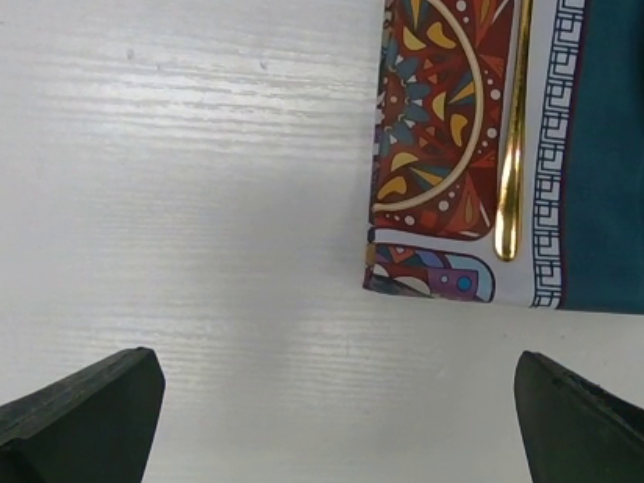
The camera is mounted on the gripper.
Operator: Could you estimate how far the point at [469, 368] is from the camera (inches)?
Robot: 10.8
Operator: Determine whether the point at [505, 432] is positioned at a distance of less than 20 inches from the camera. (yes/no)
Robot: Yes
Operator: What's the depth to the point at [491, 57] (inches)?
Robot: 10.0
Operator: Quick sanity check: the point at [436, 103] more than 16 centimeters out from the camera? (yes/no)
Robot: Yes
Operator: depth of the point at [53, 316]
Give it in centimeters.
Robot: 26.2
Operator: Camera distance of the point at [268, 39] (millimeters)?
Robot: 253
